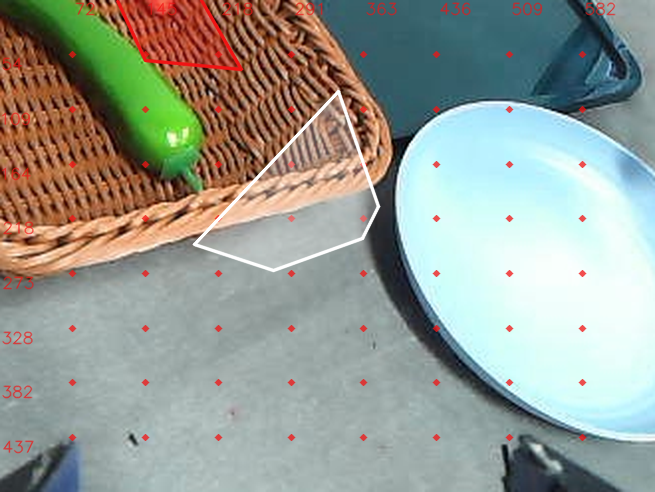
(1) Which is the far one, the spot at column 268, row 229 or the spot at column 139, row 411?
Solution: the spot at column 268, row 229
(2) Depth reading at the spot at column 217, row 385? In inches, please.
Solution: 14.2 inches
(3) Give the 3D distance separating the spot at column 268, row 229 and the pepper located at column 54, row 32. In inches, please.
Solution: 4.9 inches
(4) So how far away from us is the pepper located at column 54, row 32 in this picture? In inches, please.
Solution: 15.2 inches
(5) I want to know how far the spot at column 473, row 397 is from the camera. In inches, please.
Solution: 16.0 inches
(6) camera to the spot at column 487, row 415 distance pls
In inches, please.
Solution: 15.9 inches
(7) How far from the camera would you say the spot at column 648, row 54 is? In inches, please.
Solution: 24.8 inches
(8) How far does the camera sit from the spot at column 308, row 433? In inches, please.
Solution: 14.3 inches
